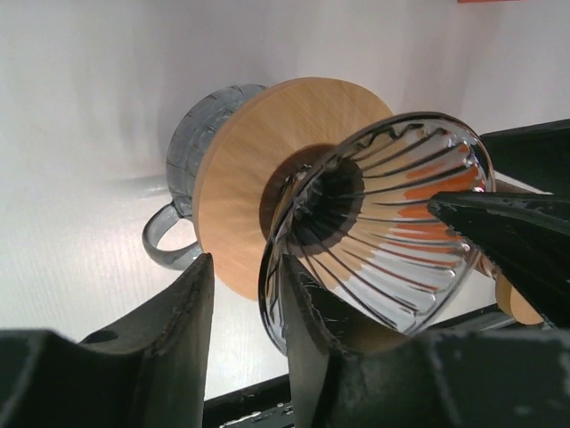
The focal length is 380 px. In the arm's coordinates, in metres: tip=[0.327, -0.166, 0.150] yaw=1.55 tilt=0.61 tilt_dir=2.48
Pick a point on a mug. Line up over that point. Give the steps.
Mug: pixel (211, 111)
Going straight down, the gripper lands at: (218, 226)
Offset right in the picture ≈ 0.026 m
Offset up in the picture ≈ 0.040 m
Picture right, in the arm's axes = (cos(yaw), sin(yaw)) = (cos(1.55), sin(1.55)) = (0.021, 1.000)
Picture up, in the arm's axes = (-sin(yaw), cos(yaw)) = (-1.000, 0.021)
Move = offset right × picture right + offset up × picture up = 0.026 × (0.021, 1.000) + 0.040 × (-1.000, 0.021) = (-0.039, 0.027) m
New position = tip + move = (0.327, -0.166) + (-0.039, 0.027) = (0.288, -0.139) m
Length of the move = √((-0.039)² + 0.027²) = 0.047 m
Lined up already (within 0.02 m)? 0.047 ≥ 0.02, so no
